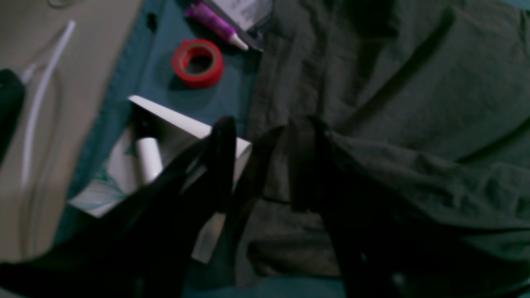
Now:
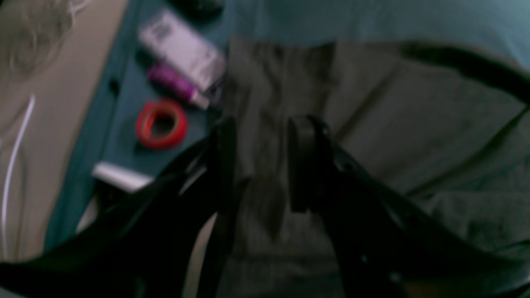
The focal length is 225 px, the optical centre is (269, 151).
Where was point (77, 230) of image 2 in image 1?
[109, 158]
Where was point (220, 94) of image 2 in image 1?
[262, 37]
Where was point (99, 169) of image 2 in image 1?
[134, 101]
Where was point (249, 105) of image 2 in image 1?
[291, 51]
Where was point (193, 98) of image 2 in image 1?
[232, 39]
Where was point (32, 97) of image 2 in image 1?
[71, 22]
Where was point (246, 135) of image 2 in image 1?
[285, 81]
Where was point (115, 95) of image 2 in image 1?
[152, 30]
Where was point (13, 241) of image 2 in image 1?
[49, 161]
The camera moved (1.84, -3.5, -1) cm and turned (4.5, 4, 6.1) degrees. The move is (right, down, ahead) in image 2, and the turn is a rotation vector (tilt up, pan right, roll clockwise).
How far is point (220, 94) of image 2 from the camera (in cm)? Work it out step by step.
In image 1: (262, 37)
Lens distortion: small
With the camera's turn undone = (262, 37) rotated by (-4.5, -4, -6.1) degrees = (236, 60)
Disparity in y = 60 - 94 = -34 px
Pixels from centre = 60 - 151 = -91 px
Depth = (focal length * move down - pixels from centre * move ahead) / disparity = (225 * (-3.5) - (-91) * (-1)) / (-34) = (-787.5 - 91) / (-34) = -878.5 / (-34) = 25.8 cm
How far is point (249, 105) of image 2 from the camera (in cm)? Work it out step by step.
In image 1: (291, 51)
Lens distortion: small
With the camera's turn undone = (291, 51) rotated by (-4.5, -4, -6.1) degrees = (265, 71)
Disparity in y = 71 - 105 = -34 px
Pixels from centre = 71 - 151 = -80 px
Depth = (focal length * move down - pixels from centre * move ahead) / disparity = (225 * (-3.5) - (-80) * (-1)) / (-34) = (-787.5 - 80) / (-34) = -867.5 / (-34) = 25.5 cm
